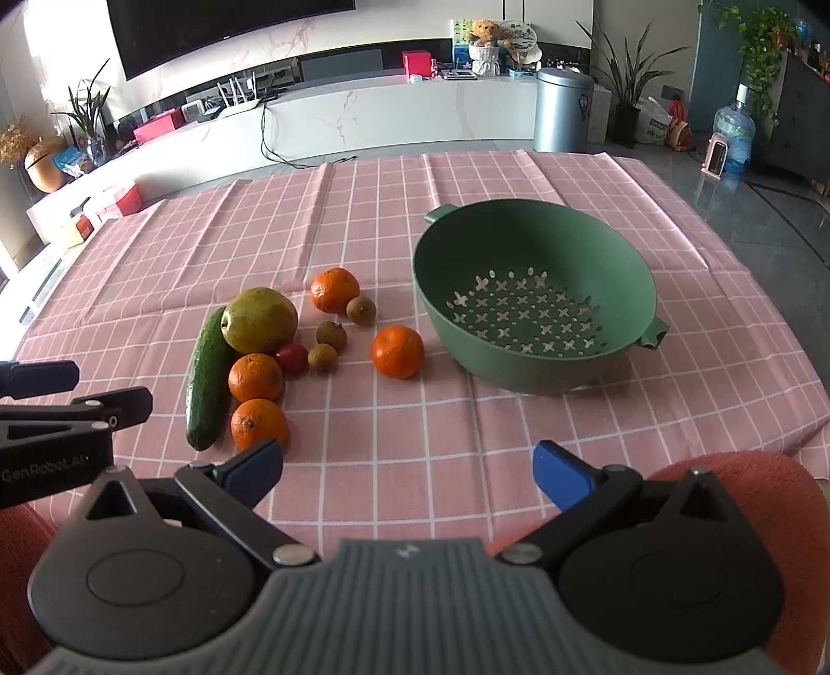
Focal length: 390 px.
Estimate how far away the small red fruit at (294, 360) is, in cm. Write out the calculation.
Real span ≈ 2.8 cm
Edges: (285, 346), (303, 374)
Apparent span = √((303 - 285)² + (374 - 346)²) = 33 px
Distance = focal length · real span / apparent span = 390 · 2.8 / 33 = 33.1 cm
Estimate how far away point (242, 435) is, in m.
0.26
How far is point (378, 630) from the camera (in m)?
0.04
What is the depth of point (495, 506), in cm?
24.8
